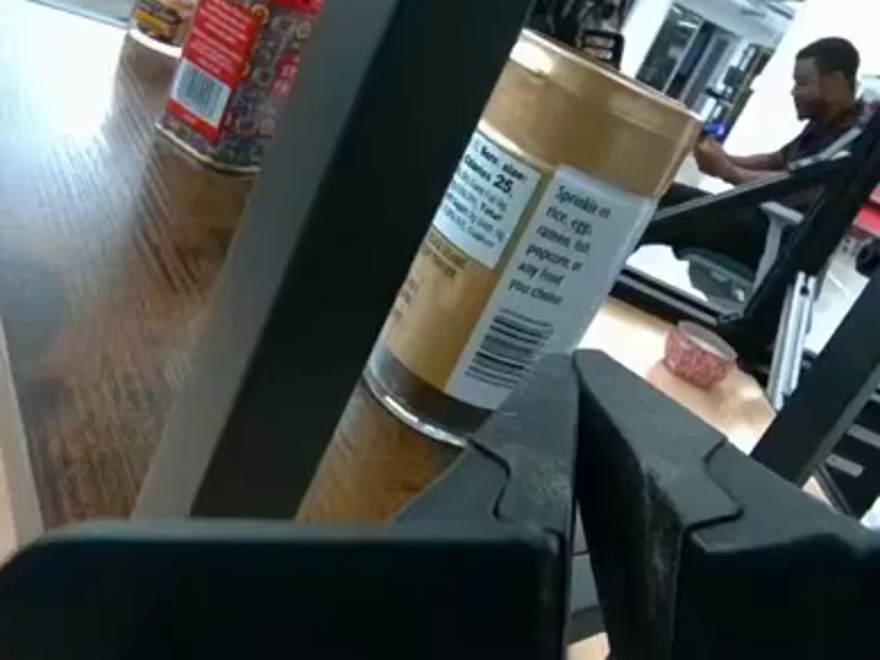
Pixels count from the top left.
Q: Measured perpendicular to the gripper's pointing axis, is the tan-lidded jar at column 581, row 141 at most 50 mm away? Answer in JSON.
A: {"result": true}
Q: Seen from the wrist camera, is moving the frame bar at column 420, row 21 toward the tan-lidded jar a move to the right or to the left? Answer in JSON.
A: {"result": "right"}
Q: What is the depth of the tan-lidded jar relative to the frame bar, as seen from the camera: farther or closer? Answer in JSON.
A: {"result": "farther"}
